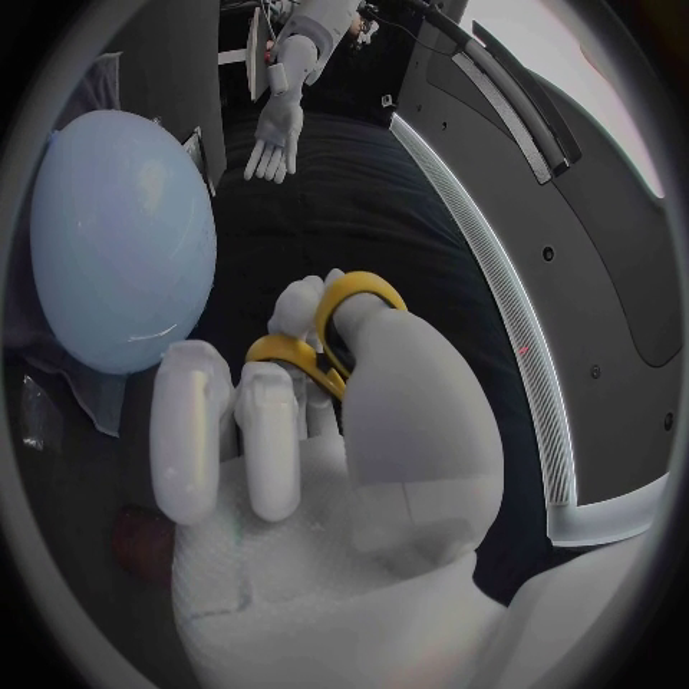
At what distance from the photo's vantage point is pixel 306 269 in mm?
803

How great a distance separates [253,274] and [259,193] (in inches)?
20.34

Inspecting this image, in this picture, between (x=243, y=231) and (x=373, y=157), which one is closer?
(x=243, y=231)

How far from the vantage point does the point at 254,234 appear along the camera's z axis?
808 mm

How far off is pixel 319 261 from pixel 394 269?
0.386 meters

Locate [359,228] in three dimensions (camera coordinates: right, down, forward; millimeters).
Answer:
(116, -504, 988)

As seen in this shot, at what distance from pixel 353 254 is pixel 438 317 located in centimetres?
49.9

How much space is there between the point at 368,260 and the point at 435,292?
1.325ft

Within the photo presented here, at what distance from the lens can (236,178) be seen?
3.119 ft

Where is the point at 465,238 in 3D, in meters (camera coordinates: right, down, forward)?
(1.047, -0.691, 1.305)

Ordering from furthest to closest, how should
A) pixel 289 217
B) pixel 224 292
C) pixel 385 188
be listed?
1. pixel 385 188
2. pixel 289 217
3. pixel 224 292

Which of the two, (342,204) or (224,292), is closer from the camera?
(224,292)

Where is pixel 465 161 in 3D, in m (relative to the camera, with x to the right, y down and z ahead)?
(1.078, -1.239, 1.152)

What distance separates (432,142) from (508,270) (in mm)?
1348

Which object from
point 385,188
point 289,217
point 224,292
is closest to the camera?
point 224,292

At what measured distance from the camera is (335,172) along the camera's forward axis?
117.6 cm

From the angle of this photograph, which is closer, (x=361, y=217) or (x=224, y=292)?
(x=224, y=292)

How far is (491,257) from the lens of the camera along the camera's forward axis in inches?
43.51

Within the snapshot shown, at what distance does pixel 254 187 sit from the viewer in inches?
37.12

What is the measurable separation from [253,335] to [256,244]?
374 millimetres

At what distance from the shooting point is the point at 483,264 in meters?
1.185

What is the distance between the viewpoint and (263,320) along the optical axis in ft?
2.209

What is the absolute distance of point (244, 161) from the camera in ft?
3.443
